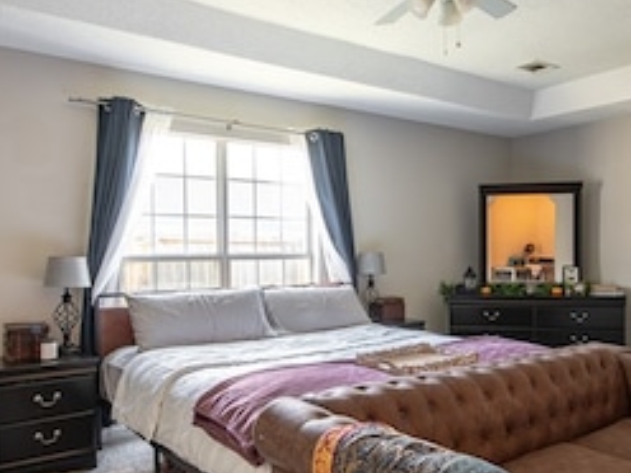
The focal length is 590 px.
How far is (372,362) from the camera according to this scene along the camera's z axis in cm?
320

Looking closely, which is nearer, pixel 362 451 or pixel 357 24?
pixel 362 451

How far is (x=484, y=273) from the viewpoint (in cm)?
600

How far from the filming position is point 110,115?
13.7 feet

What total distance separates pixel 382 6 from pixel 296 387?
95.5 inches

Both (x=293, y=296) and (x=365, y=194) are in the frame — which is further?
(x=365, y=194)

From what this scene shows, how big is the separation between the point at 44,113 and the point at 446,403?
10.6ft

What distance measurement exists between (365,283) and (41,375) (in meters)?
2.83

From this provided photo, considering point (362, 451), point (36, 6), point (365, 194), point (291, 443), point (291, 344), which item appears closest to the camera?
point (362, 451)

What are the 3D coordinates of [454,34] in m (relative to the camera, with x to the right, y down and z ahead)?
(1.00, -1.42, 4.20)

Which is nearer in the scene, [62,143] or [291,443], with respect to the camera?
[291,443]

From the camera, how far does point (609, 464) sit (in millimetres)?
2248

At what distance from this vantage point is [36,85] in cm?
400

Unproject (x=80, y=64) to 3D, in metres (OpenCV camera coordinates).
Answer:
(-1.58, -1.15, 4.17)

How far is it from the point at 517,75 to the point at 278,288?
9.03 feet

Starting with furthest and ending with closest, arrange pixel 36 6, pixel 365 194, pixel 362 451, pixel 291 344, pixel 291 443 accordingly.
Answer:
pixel 365 194, pixel 291 344, pixel 36 6, pixel 291 443, pixel 362 451

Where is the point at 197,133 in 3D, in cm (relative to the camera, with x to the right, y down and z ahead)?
(-88, -77, 461)

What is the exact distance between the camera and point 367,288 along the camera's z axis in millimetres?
5441

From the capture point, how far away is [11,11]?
3.23m

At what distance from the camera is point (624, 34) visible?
4.07 meters

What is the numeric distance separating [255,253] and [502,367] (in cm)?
276

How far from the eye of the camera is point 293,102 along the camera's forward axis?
507cm

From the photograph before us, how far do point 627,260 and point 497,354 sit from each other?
3.01 meters
